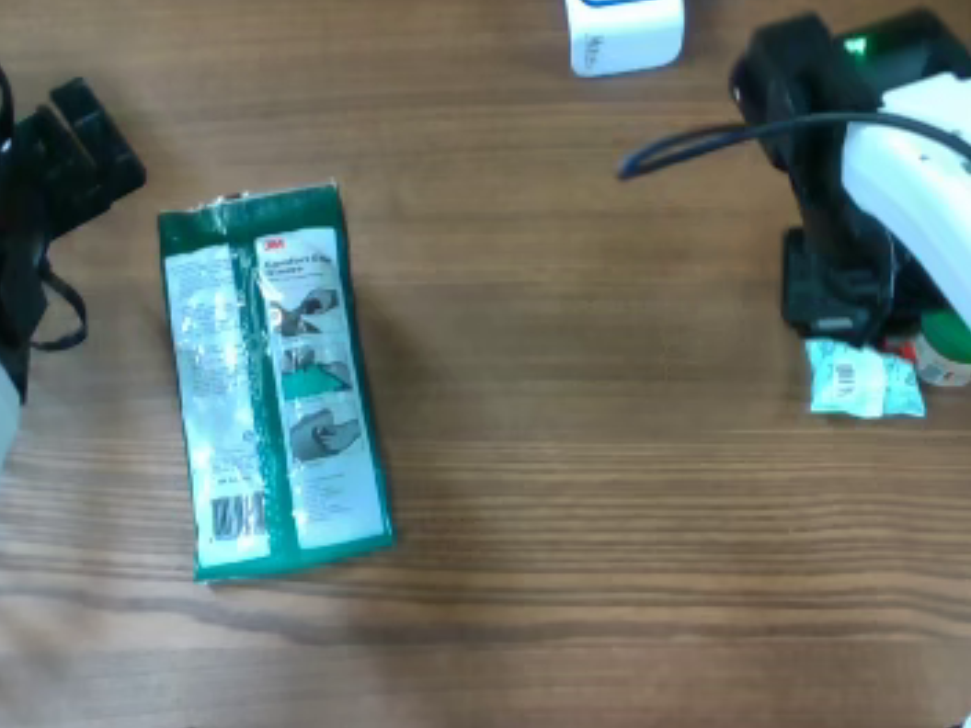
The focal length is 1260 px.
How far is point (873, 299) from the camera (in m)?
0.726
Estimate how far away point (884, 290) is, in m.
0.719
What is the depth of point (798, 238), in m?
0.772
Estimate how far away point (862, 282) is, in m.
0.710
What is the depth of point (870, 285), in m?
0.712
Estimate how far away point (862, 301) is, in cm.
73.0
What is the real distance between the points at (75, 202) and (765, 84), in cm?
39.0
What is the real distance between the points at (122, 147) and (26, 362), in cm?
19.0
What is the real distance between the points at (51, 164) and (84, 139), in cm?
2.7
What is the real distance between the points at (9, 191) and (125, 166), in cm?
9.0
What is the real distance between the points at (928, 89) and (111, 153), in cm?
44.1
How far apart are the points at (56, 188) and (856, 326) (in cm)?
46.4
